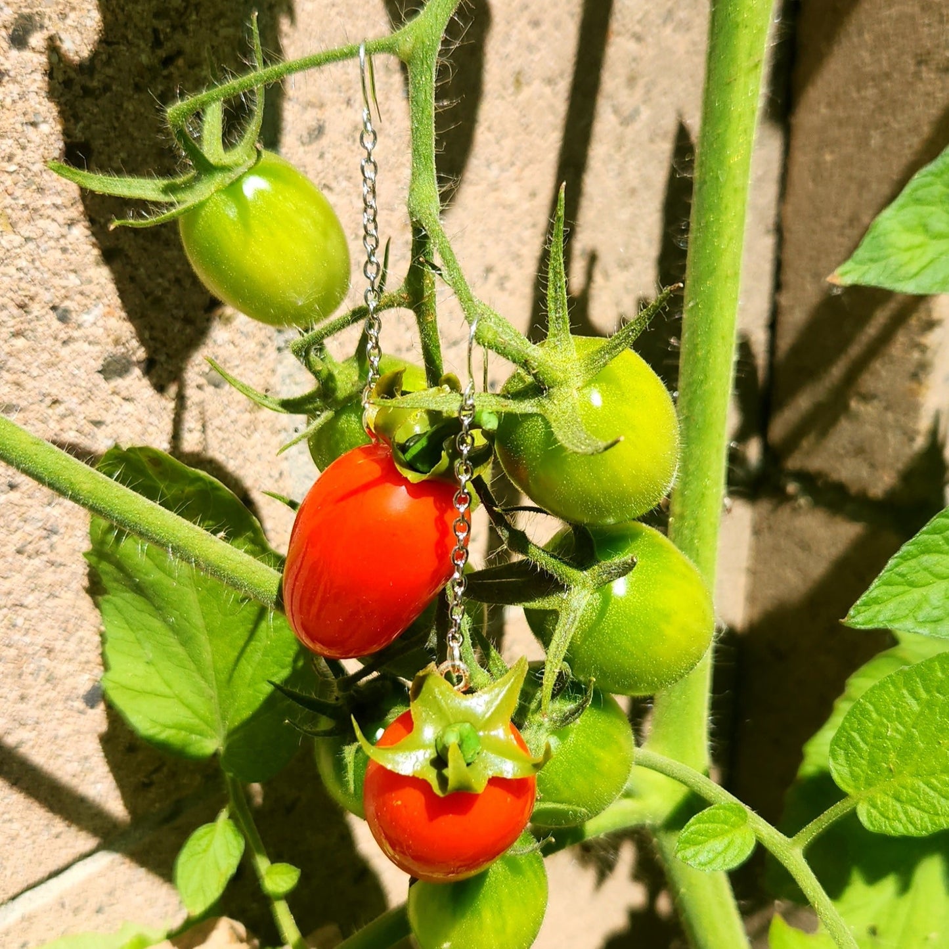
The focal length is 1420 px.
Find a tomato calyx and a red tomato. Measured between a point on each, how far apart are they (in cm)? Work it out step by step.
Tomato calyx: pixel (556, 360), depth ~ 23.9 cm
Red tomato: pixel (366, 554), depth ~ 23.3 cm
Offset in the image plane ~ 4.5 cm
Depth offset = 23.9 - 23.3 = 0.6 cm
Total distance = sqrt(offset in the image plane**2 + depth offset**2) = sqrt(4.5**2 + 0.6**2) = 4.5 cm
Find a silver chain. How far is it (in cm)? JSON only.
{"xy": [370, 232], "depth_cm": 26.4}
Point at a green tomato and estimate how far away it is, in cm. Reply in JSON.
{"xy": [607, 471], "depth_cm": 24.3}
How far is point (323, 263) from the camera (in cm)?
28.0
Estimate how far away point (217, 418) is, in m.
0.339
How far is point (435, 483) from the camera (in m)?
0.240
